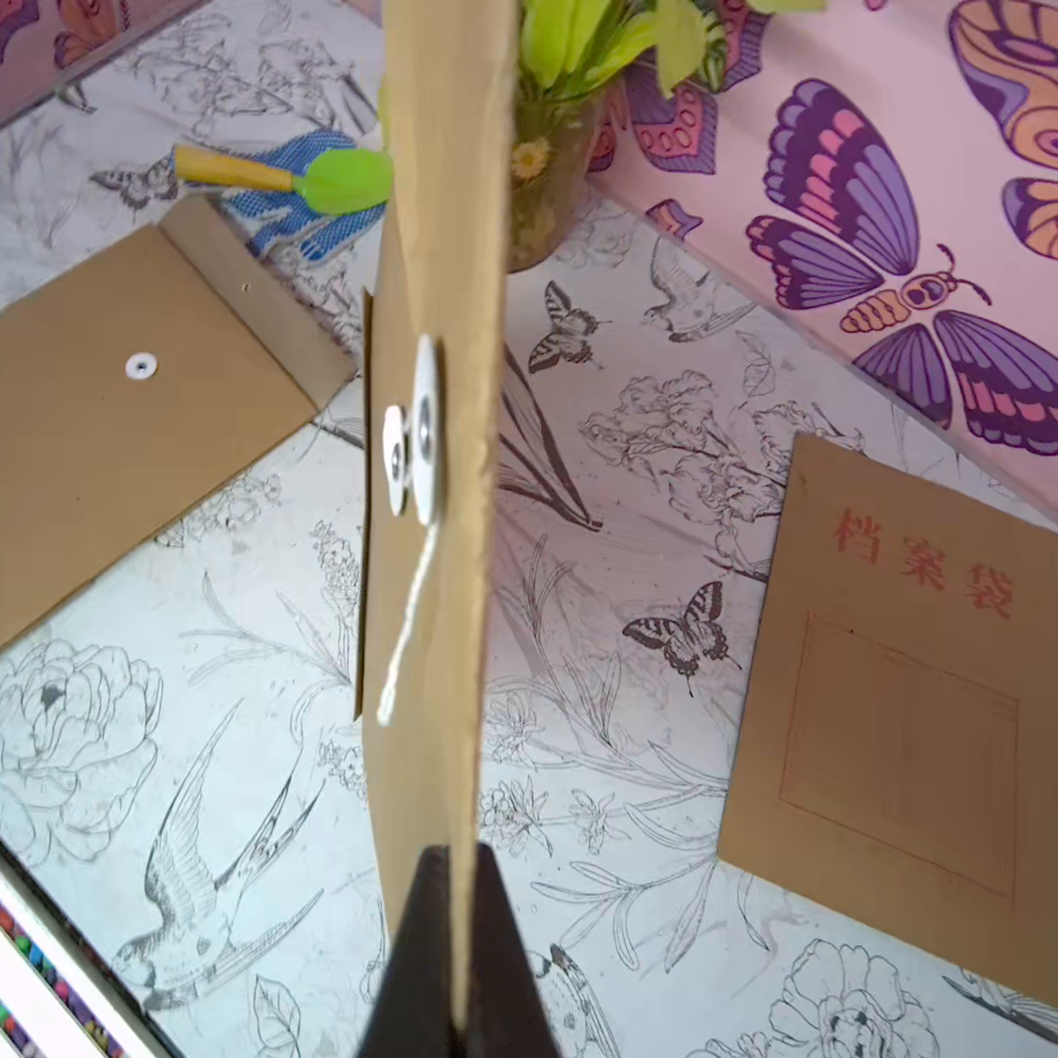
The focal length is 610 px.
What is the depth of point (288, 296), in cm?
50.5
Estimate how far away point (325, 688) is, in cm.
44.2
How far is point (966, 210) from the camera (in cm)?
45.1
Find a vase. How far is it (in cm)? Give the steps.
Location: (556, 126)
Edge pixels: (546, 257), (559, 100)
Size in pixels = sqrt((559 - 546)^2 + (257 - 100)^2) = 158 px
Real size: about 12.7 cm
Distance from the camera = focal length * real size / size in pixels = 610 * 12.7 / 158 = 49.0 cm
